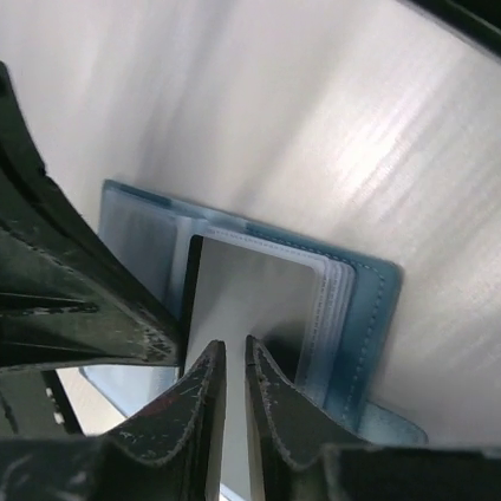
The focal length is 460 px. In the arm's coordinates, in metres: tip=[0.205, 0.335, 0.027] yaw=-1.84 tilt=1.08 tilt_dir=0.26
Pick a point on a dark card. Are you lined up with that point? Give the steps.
Dark card: pixel (260, 295)
Spot straight below the gripper: (267, 345)
Gap right in the picture ~ -0.001 m
Gap up in the picture ~ 0.017 m
Picture right, in the arm's axes = (cos(yaw), sin(yaw)) = (cos(-1.84), sin(-1.84)) = (-0.266, -0.964)
Picture up, in the arm's axes = (-sin(yaw), cos(yaw)) = (0.964, -0.266)
Move = gap right * picture right + gap up * picture up = -0.001 * (-0.266, -0.964) + 0.017 * (0.964, -0.266) = (0.017, -0.004) m
New position = tip + move = (0.205, 0.335) + (0.017, -0.004) = (0.222, 0.331) m
Length of the move = sqrt(0.017**2 + (-0.004)**2) = 0.017 m
Lined up (within 0.02 m)? 0.017 < 0.02, so yes
